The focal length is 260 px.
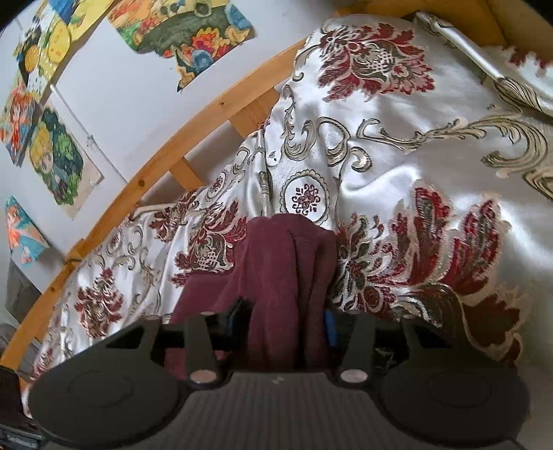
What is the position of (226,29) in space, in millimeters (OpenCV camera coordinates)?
(-125, -488, 431)

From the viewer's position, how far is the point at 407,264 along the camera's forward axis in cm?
12.6

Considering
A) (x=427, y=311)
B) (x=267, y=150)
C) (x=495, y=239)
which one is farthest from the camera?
(x=267, y=150)

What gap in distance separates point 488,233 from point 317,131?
0.235 m

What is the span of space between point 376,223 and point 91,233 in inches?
32.41

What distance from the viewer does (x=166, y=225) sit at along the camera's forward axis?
0.556 meters

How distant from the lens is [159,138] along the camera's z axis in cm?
57.5

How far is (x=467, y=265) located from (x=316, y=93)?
10.76 inches

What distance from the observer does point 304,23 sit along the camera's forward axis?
42.2 cm

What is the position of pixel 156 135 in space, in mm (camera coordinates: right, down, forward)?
(-322, -276, 568)

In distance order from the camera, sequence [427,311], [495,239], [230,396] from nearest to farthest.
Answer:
1. [230,396]
2. [495,239]
3. [427,311]

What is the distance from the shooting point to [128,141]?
1.876 ft

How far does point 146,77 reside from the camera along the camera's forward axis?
1.581ft

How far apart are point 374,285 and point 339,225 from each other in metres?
0.069

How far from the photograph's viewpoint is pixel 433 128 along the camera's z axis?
0.580ft

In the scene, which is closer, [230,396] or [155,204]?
[230,396]

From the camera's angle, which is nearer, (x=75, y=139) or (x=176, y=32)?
(x=176, y=32)

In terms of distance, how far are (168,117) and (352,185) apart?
557mm

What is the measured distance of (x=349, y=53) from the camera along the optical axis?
0.826 feet

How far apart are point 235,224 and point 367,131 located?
19.5 centimetres

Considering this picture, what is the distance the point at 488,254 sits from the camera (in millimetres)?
74

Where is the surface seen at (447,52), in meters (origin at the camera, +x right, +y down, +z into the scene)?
(0.185, -0.210, 0.179)

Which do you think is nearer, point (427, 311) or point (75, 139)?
point (427, 311)
